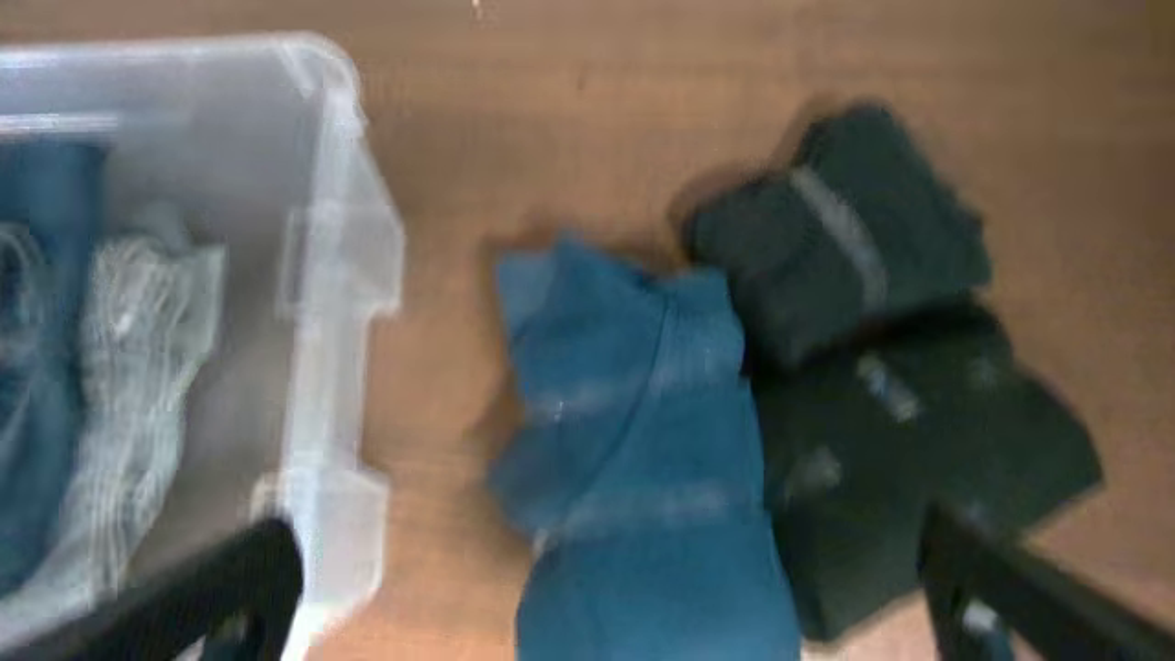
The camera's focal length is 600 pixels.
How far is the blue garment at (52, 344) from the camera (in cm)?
29.6
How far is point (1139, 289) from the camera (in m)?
0.365
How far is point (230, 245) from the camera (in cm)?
38.1
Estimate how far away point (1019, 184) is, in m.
0.386
